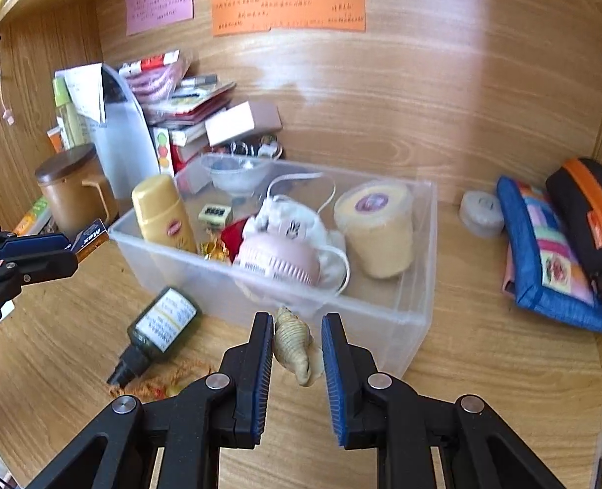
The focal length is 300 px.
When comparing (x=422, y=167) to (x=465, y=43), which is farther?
(x=422, y=167)

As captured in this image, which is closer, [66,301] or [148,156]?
[66,301]

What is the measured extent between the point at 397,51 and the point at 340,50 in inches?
2.68

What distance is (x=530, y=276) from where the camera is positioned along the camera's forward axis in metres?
0.20

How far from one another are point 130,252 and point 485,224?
37.3 centimetres

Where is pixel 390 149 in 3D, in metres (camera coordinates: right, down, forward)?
(0.115, -0.122, 0.366)

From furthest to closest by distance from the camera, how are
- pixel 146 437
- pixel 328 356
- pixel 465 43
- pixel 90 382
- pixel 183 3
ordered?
pixel 183 3 > pixel 465 43 > pixel 90 382 > pixel 328 356 > pixel 146 437

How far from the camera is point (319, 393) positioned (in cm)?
19.7

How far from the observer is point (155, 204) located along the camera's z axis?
0.750ft

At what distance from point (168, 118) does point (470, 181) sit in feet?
1.27

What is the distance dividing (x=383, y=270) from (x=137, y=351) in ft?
0.68

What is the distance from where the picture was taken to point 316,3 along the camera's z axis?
27.8cm

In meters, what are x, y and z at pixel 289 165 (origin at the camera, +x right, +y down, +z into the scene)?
(-0.012, -0.080, 0.303)

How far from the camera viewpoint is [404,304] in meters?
0.24

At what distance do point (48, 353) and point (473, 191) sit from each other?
1.710 feet

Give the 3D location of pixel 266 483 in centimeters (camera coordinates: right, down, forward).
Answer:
(-2.0, 14.8, 14.6)

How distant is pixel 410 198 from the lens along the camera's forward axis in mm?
230

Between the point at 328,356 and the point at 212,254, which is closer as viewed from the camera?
the point at 328,356

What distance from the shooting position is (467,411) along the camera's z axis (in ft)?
0.20

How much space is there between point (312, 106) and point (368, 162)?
10.3 centimetres

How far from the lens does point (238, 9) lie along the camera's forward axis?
1.006 ft

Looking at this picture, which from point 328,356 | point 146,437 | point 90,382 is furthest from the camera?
point 90,382

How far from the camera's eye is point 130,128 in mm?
327
